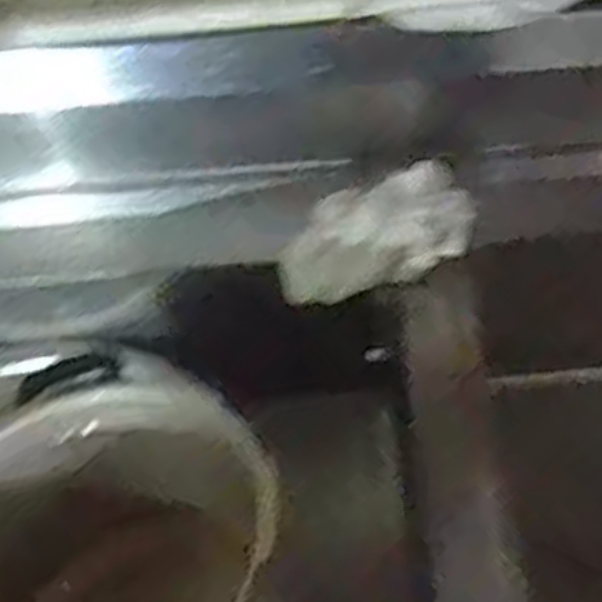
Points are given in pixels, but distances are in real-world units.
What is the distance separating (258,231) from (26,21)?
28.8cm

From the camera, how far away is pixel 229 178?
77.0 cm

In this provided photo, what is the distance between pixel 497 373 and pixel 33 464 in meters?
0.45

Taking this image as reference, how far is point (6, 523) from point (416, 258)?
1.053ft

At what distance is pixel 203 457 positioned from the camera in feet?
2.14

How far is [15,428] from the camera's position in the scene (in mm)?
579

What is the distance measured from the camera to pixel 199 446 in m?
0.65

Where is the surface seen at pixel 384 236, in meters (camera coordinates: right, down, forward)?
(0.060, -0.047, 0.664)

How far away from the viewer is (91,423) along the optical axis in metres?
0.60

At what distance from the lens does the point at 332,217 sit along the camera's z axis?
2.263 ft

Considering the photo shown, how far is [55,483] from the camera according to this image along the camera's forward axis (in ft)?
1.91

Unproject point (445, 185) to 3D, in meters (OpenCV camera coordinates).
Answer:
(0.112, -0.090, 0.711)

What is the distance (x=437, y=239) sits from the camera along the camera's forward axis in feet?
2.23

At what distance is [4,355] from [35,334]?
0.137ft

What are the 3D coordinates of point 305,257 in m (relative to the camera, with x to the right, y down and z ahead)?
(0.004, -0.033, 0.681)

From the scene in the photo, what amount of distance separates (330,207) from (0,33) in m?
0.26

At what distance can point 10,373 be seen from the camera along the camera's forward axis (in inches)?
32.15
